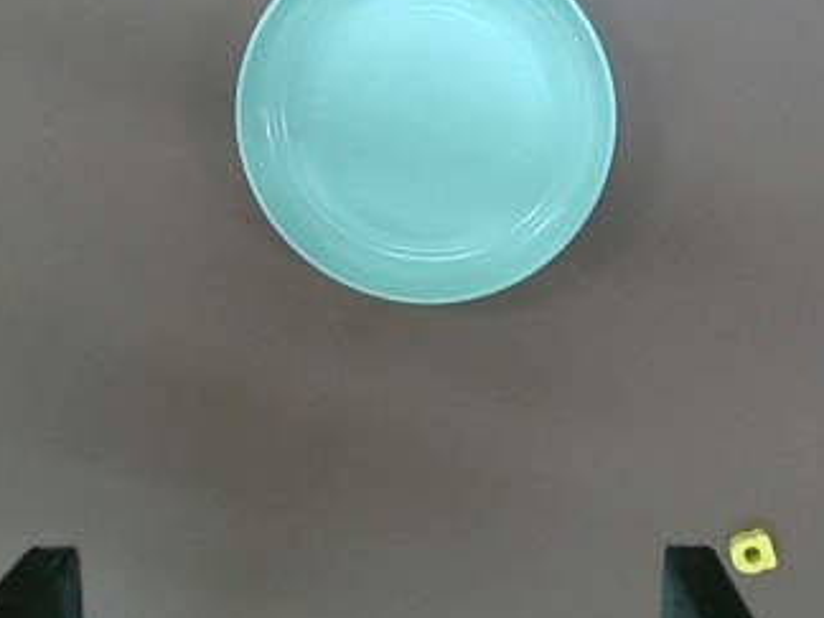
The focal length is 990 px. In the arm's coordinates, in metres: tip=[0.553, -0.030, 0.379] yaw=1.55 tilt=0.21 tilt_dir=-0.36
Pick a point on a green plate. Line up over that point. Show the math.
Green plate: pixel (428, 118)
Going straight down, the gripper lands at: (468, 109)
Offset right in the picture ~ -0.022 m
Offset up in the picture ~ -0.004 m
Picture right, in the arm's axes = (cos(yaw), sin(yaw)) = (cos(1.55), sin(1.55)) = (0.021, 1.000)
Picture up, in the arm's axes = (-sin(yaw), cos(yaw)) = (-1.000, 0.021)
Move = offset right * picture right + offset up * picture up = -0.022 * (0.021, 1.000) + (-0.004) * (-1.000, 0.021) = (0.004, -0.022) m
Target = tip + move = (0.553, -0.030) + (0.004, -0.022) = (0.557, -0.052) m
Length of the move = sqrt(0.004**2 + (-0.022)**2) = 0.022 m
Lined up before moving (within 0.02 m)? 0.022 >= 0.02, so no
